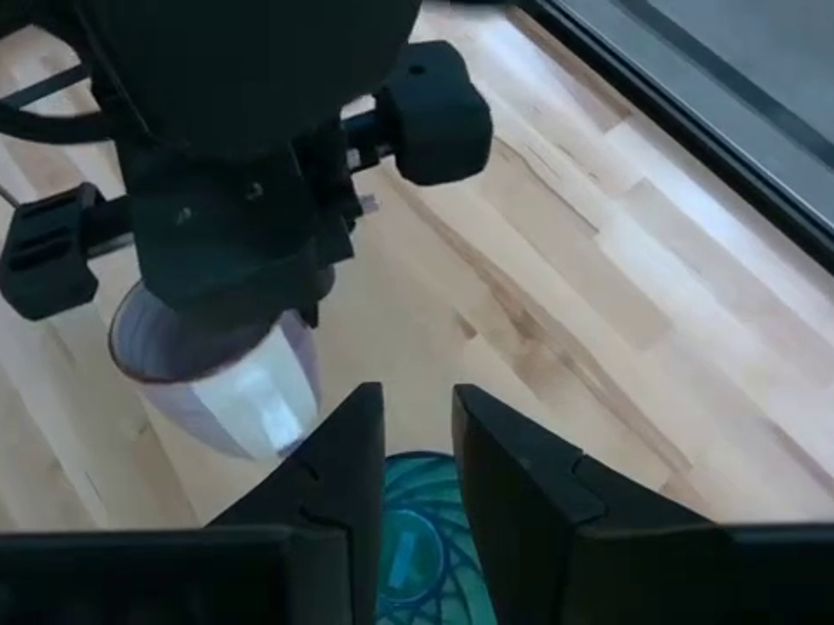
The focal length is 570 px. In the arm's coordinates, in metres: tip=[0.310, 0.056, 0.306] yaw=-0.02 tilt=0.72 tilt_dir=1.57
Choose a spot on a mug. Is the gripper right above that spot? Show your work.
Mug: pixel (228, 381)
Spot straight below the gripper: (403, 493)
Offset right in the image ≈ -0.078 m
Offset up in the image ≈ 0.036 m
Image right, in the arm's axes = (cos(yaw), sin(yaw)) = (cos(-0.02), sin(-0.02)) = (1.000, -0.020)
Image up, in the arm's axes = (-sin(yaw), cos(yaw)) = (0.020, 1.000)
Move = offset right × image right + offset up × image up = -0.078 × (1.000, -0.020) + 0.036 × (0.020, 1.000) = (-0.077, 0.038) m
Target = tip + move = (0.310, 0.056) + (-0.077, 0.038) = (0.233, 0.094) m
Length of the move = √((-0.077)² + 0.038²) = 0.086 m
Lined up (within 0.02 m)? 0.086 ≥ 0.02, so no
